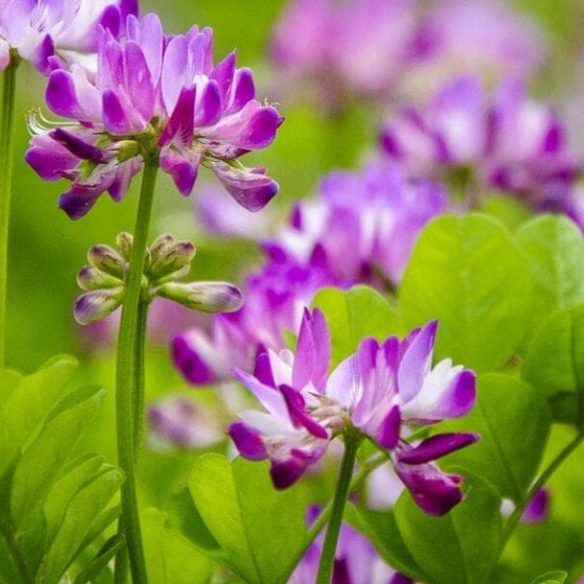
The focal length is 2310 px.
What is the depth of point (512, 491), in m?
0.277
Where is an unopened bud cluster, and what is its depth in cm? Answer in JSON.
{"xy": [153, 279], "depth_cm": 26.3}
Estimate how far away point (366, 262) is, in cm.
33.0
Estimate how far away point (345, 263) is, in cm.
32.9
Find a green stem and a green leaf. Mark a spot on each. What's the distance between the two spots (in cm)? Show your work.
Green stem: pixel (0, 226), depth ≈ 26.2 cm
Green leaf: pixel (469, 290), depth ≈ 28.8 cm
Difference in the image plane ≈ 5.7 cm
Depth difference = 28.8 − 26.2 = 2.6 cm
Total distance = √(difference in the image plane² + depth difference²) = √(5.7² + 2.6²) = 6.3 cm
